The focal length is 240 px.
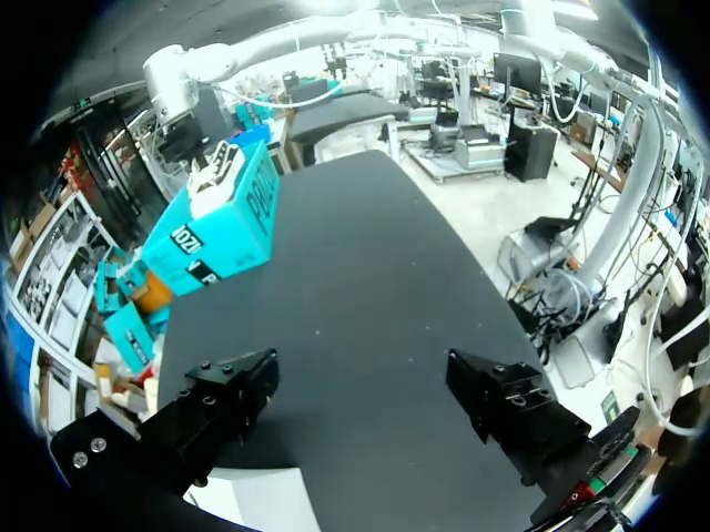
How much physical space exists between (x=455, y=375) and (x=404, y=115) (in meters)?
1.480

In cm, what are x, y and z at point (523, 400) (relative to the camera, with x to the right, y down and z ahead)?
(5.5, 4.3, 5.6)

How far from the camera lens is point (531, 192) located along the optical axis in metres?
1.608

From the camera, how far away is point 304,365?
12.38 inches

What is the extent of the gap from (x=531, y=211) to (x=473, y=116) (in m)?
1.059

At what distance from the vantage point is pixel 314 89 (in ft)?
5.484

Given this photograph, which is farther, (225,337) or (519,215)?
(519,215)

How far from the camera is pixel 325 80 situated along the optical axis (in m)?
1.657

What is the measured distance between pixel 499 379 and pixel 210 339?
1.502ft

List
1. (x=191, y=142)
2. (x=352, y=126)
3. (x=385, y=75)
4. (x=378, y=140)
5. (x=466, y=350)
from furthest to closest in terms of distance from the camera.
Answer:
(x=385, y=75) → (x=378, y=140) → (x=352, y=126) → (x=191, y=142) → (x=466, y=350)

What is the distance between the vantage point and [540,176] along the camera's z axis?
1679mm

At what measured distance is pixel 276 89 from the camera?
3.215 m

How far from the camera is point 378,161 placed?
67.4 cm

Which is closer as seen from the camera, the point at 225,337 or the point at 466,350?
the point at 466,350

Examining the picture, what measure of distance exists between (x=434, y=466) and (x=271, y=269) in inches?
17.16

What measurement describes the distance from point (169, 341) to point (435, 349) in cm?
53.7

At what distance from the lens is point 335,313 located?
1.187 ft

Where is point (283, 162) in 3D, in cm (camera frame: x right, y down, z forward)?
(-48.2, -68.2, 128.3)

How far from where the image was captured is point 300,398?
11.15 inches

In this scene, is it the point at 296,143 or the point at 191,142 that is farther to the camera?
the point at 296,143

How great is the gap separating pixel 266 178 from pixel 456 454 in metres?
0.696

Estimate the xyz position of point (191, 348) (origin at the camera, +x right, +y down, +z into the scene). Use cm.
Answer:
(-33.8, 15.1, 35.8)

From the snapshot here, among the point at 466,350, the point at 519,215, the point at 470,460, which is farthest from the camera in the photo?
the point at 519,215
